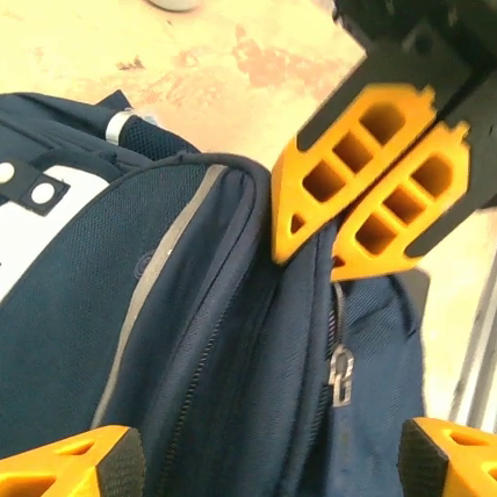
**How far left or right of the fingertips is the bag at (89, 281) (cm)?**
left 9.1

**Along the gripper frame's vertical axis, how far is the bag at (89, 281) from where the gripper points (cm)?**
down 3.3

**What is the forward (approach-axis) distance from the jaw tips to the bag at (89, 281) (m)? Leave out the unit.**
0.138

